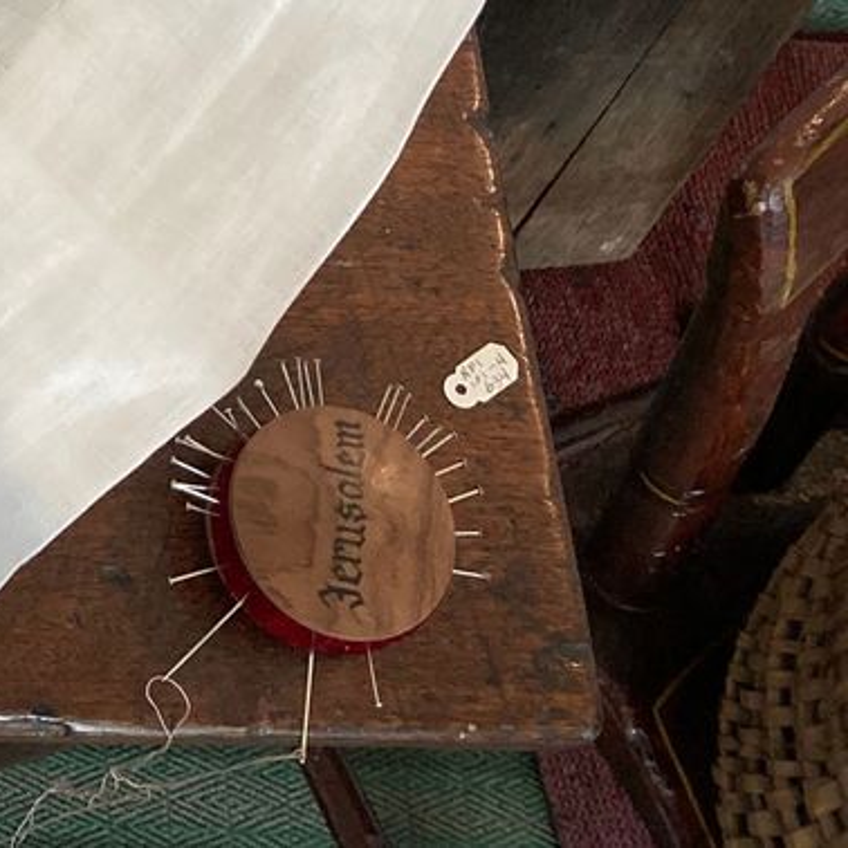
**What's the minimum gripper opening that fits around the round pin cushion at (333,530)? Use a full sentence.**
The real-world width of the round pin cushion at (333,530) is close to 5.4 cm.

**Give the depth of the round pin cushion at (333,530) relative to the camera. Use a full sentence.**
Along the camera's viewing axis, the round pin cushion at (333,530) is 60.6 cm out.

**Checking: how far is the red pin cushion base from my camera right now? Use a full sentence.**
The camera is separated from the red pin cushion base by 60.2 cm.

